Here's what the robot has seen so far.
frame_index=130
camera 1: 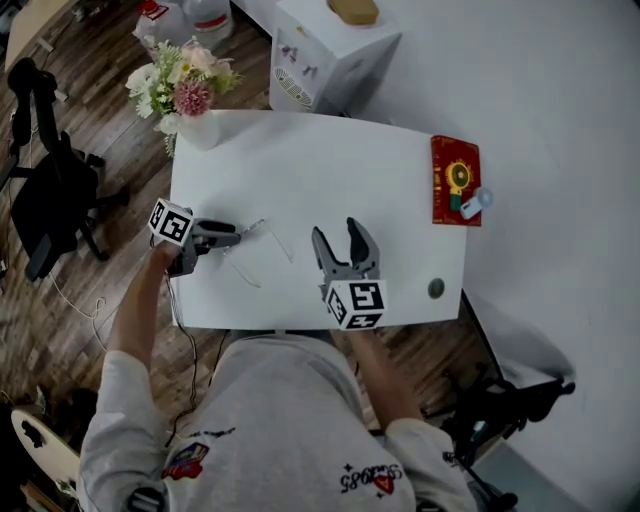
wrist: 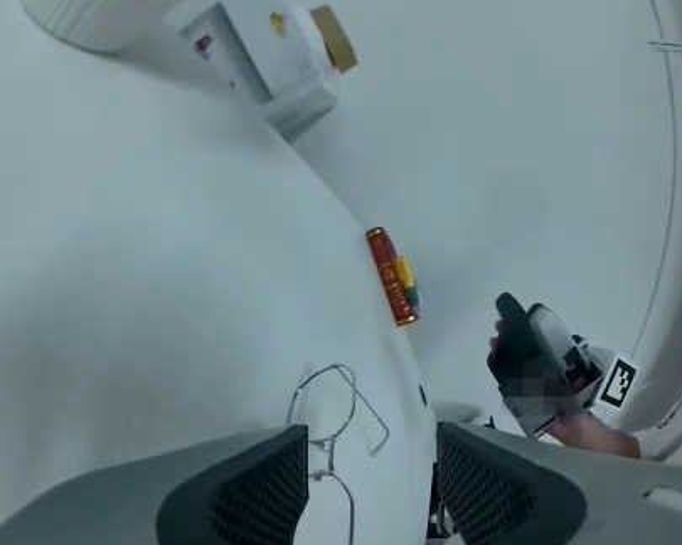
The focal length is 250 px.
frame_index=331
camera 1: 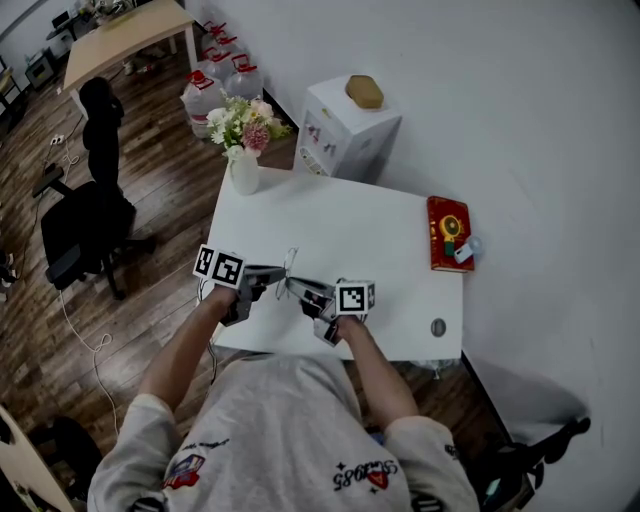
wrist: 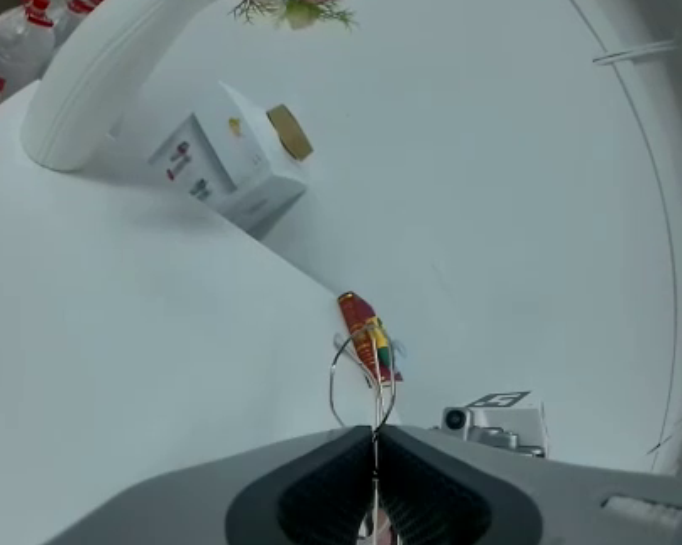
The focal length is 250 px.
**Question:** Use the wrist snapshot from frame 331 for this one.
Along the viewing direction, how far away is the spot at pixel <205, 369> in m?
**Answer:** Approx. 0.255 metres

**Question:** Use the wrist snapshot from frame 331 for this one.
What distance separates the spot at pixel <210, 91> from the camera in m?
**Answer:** Approx. 0.544 metres

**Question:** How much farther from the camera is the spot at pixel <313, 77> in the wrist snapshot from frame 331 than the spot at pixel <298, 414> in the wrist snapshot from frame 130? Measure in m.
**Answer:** 0.623 metres

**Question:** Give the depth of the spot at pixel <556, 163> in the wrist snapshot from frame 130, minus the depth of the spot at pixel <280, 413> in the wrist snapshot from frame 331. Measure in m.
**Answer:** 0.364 metres

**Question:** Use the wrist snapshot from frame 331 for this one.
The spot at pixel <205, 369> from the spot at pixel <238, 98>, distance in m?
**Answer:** Approx. 0.637 metres

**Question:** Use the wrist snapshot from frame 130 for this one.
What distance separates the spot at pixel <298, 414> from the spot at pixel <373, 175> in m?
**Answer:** Approx. 0.753 metres

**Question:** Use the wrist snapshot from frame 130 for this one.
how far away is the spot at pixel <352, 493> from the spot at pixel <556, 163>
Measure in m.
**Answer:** Approx. 1.062 metres

